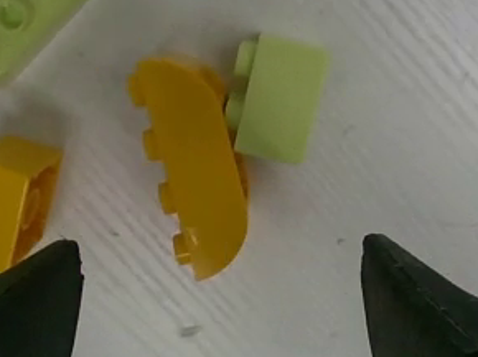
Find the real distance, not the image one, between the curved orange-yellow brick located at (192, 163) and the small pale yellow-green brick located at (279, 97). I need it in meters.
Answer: 0.030 m
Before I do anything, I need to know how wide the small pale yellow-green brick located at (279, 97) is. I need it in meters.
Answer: 0.025 m
